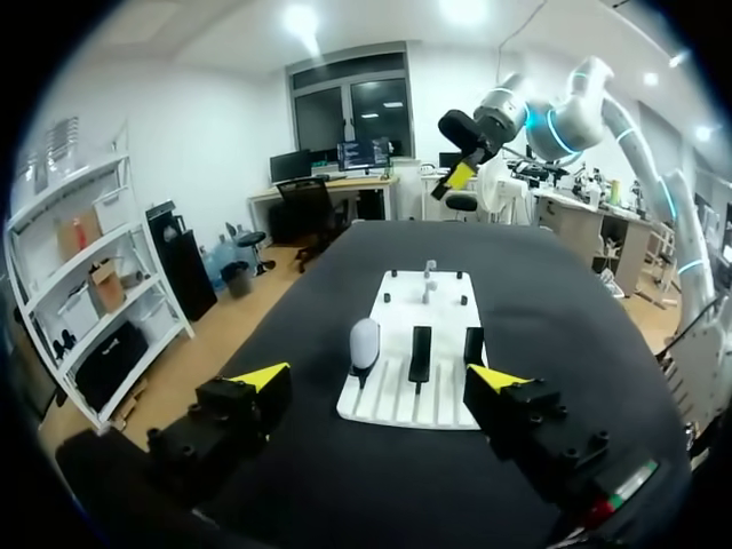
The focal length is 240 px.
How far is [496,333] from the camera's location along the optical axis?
29.3 cm

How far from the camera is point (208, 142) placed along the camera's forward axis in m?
1.678

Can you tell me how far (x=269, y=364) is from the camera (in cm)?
27.9

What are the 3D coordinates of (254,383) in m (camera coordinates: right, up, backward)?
(-0.046, -0.040, -0.077)

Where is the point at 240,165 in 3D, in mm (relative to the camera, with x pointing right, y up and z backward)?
(-1541, 1296, -2187)

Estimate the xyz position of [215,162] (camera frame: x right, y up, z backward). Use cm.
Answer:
(-164.5, 119.1, -183.7)

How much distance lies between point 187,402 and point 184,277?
1029mm

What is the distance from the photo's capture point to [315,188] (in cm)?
178.7

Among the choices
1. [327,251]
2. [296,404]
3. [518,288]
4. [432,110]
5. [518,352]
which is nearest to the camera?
[296,404]

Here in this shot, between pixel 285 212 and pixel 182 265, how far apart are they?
1.596m

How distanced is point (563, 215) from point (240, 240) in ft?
8.743

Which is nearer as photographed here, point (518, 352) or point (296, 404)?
point (296, 404)

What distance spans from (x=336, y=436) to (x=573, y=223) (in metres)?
1.695

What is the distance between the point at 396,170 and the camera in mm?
2597

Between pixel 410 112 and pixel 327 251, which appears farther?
pixel 410 112

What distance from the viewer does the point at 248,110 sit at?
6.711ft

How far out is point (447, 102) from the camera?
83.44 inches

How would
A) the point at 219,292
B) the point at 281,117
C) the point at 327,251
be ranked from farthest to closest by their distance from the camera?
the point at 281,117, the point at 219,292, the point at 327,251

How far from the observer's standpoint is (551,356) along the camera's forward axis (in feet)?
0.780

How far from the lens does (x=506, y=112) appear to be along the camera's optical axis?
312 millimetres

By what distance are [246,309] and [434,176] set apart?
205.1cm

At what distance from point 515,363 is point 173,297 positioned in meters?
1.944

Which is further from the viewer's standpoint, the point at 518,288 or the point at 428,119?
the point at 428,119
